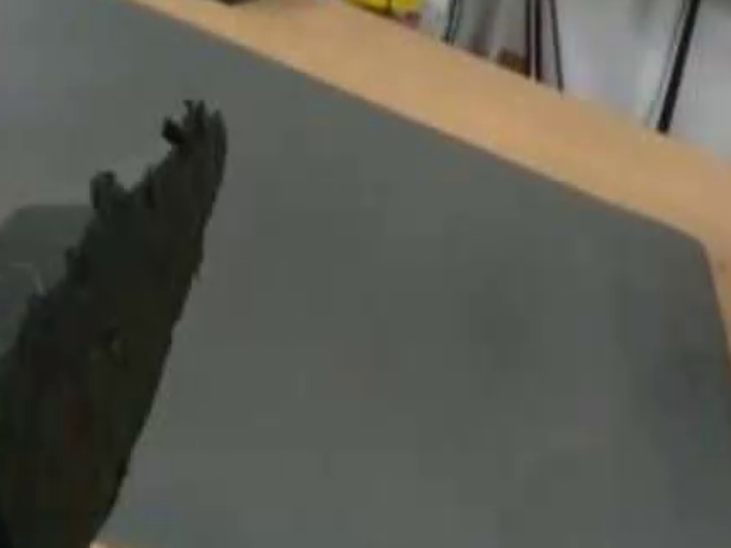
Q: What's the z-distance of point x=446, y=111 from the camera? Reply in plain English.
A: The camera is separated from point x=446, y=111 by 66.0 centimeters.
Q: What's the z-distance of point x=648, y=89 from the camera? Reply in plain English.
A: The camera is separated from point x=648, y=89 by 283.4 centimeters.
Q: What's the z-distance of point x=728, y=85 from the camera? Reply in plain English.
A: The camera is separated from point x=728, y=85 by 274.1 centimeters.
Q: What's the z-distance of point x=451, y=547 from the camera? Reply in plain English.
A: The camera is separated from point x=451, y=547 by 32.8 centimeters.
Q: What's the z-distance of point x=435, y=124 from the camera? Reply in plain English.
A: The camera is separated from point x=435, y=124 by 62.7 centimeters.
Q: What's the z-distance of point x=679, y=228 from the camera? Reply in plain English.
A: The camera is separated from point x=679, y=228 by 62.3 centimeters.
